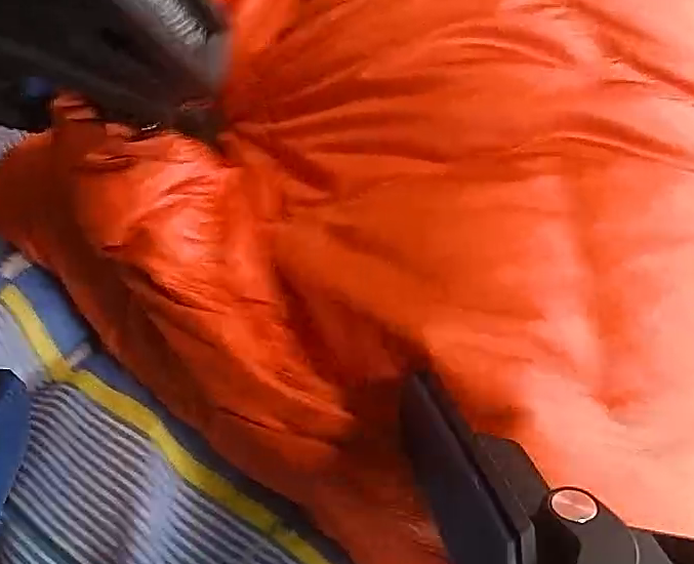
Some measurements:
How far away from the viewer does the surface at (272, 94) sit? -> about 14.6 centimeters
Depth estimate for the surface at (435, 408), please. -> about 11.7 centimeters
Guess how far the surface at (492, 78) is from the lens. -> about 13.9 centimeters
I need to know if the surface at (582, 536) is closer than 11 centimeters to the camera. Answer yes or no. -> yes
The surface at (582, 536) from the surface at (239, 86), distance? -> about 12.4 centimeters
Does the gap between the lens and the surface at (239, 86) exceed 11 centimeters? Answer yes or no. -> yes
